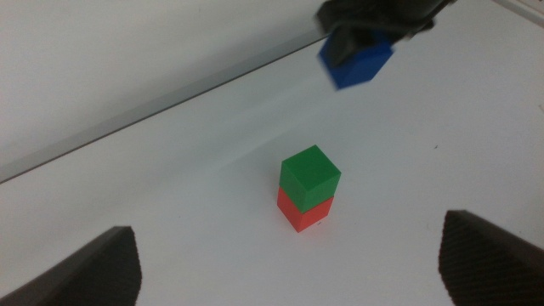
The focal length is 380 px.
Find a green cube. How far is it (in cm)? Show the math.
Pixel: (310, 173)
Edge pixels: (287, 195), (330, 160)
Size in the image = sqrt((330 - 287)^2 + (195 - 160)^2) = 55 px
True size: about 6.7 cm
Distance = focal length * true size / size in the image = 380 * 6.7 / 55 = 46.3 cm
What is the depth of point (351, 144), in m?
0.608
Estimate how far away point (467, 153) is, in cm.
59.9
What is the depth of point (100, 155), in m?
0.555
